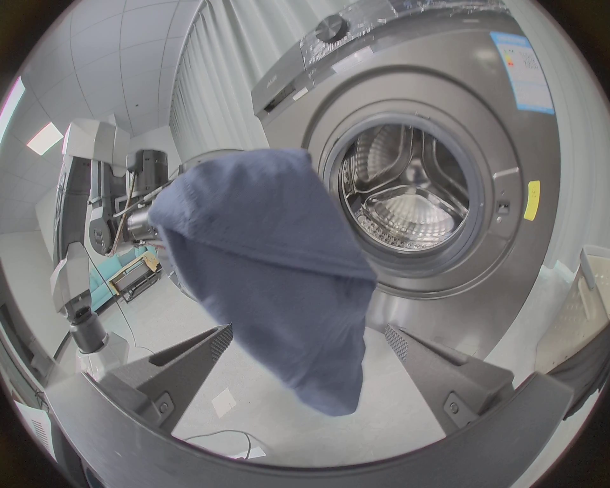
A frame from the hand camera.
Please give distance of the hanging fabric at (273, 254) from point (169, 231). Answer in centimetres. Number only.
6.7
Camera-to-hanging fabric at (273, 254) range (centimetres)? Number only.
11.0
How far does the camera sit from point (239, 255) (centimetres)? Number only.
10.2
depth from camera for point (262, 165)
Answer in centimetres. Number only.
11.4
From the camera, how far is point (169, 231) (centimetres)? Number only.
7.8
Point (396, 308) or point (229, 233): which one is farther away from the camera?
point (396, 308)
